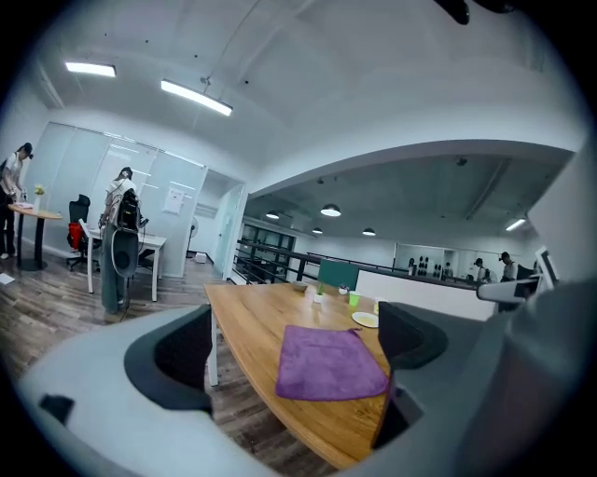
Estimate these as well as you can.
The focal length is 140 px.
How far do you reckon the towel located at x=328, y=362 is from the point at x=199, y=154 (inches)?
141.4 in
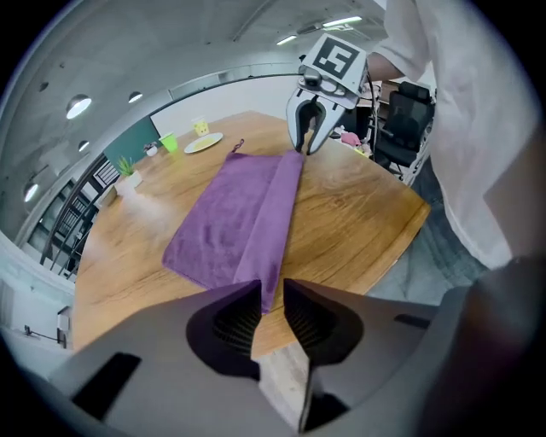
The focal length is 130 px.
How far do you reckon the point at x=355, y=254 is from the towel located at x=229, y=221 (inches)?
6.9 in
